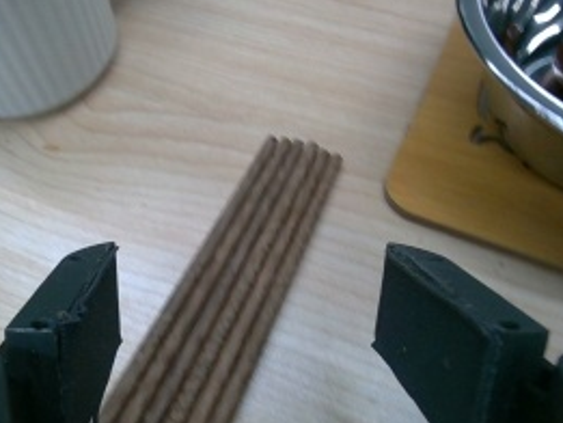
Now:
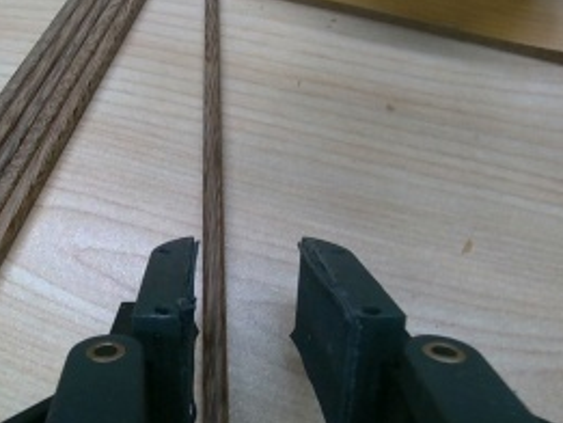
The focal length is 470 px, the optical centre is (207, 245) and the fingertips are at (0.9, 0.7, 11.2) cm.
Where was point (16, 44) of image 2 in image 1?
[169, 254]
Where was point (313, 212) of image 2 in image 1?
out of view
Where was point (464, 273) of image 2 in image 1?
out of view
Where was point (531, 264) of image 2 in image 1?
out of view
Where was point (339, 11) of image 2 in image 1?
[505, 254]
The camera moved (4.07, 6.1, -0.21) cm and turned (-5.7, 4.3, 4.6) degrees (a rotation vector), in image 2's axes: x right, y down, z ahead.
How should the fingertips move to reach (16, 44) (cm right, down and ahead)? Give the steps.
Match in image 1: (169, 254)
Lens distortion: small
With the camera's turn undone = (169, 254) rotated by (5.7, -4.3, -4.6) degrees = (132, 212)
Disparity in y = 212 - 44 = 168 px
Pixels from centre = 212 - 245 = -33 px
Depth = (focal length × move down - pixels from centre × move ahead) / disparity = (470 × 6.1 - (-33) × (-0.21)) / 168 = (2867 - 6.93) / 168 = 2860.07 / 168 = 17.0 cm
Right of the camera = (x - centre x) × depth / focal length = (16 - 207) × 17.0 / 470 = -6.9 cm
Down from the camera = (y - centre y) × depth / focal length = (44 - 245) × 17.0 / 470 = -7.3 cm
Offset = (right, down, depth) - fingertips = (-6.9, -7.3, 17.0) - (0.9, 0.7, 11.2) = (-7.8, -8.0, 5.8) cm
Would the fingertips close on that exact spot? no
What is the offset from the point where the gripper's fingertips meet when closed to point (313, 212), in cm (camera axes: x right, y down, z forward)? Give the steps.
Match in image 1: out of view, so can't triangulate
Depth ≈ 13.4 cm
Right of the camera = (x - centre x) × depth / focal length = (313 - 207) × 13.4 / 470 = 3.0 cm
Down from the camera = (y - centre y) × depth / focal length = (212 - 245) × 13.4 / 470 = -0.9 cm
Offset = (right, down, depth) - fingertips = (3.0, -0.9, 13.4) - (0.9, 0.7, 11.2) = (2.1, -1.6, 2.2) cm
Would the fingertips close on that exact spot? no
